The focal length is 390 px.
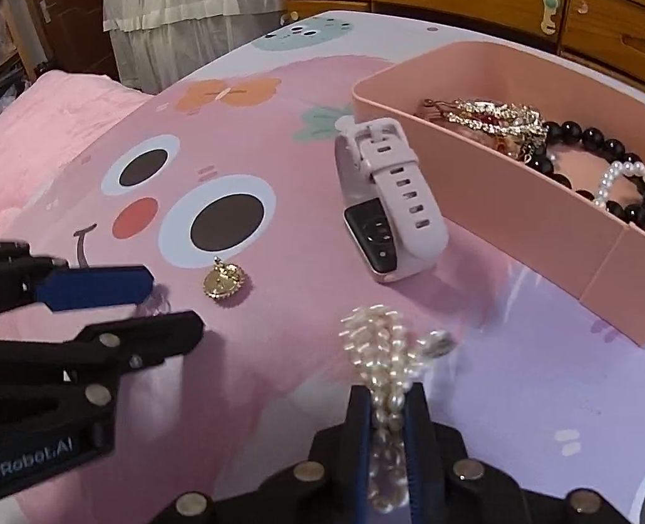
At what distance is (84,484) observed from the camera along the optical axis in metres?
0.12

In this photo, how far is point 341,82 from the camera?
0.28m

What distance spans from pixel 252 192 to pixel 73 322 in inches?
4.89

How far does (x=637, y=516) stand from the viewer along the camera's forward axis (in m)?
0.08

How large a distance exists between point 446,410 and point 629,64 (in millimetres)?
790

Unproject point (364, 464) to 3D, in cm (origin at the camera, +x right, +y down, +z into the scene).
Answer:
(0.9, 4.6, 7.9)

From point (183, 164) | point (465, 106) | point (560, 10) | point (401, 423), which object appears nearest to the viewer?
point (401, 423)

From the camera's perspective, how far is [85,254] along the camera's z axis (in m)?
0.21

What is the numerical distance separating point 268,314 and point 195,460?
66 mm

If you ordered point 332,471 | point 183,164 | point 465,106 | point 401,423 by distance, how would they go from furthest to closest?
1. point 183,164
2. point 465,106
3. point 401,423
4. point 332,471

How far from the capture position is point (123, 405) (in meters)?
0.14

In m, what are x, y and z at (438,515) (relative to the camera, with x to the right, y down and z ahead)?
(0.021, 0.050, 0.061)

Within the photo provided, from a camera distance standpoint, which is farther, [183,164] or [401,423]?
[183,164]

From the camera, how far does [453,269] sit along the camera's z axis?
0.15 meters

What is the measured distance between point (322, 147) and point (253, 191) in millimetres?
51

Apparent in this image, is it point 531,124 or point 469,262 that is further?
point 531,124

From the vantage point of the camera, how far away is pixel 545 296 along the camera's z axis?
0.14 meters

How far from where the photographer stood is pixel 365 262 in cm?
16.6

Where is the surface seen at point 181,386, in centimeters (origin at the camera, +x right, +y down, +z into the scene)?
(-5.9, 4.9, 14.3)

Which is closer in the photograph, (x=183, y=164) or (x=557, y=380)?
(x=557, y=380)

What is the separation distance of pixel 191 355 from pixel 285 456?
5.9 cm

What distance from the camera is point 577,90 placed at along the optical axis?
0.18 m

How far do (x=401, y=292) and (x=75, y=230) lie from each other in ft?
0.73
